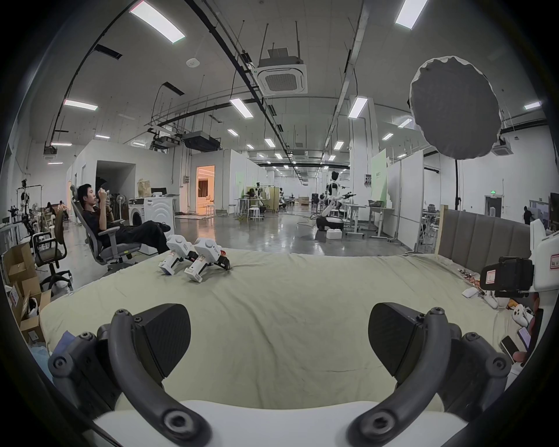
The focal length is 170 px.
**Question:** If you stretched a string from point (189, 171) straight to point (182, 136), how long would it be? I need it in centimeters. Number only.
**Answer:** 185.4

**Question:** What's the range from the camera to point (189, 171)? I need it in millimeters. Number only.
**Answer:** 6898

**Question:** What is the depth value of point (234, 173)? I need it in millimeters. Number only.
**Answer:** 6941

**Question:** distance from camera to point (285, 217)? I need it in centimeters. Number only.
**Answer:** 634.1

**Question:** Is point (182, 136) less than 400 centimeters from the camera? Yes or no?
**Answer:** No.

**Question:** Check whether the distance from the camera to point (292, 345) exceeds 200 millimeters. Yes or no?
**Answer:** Yes.

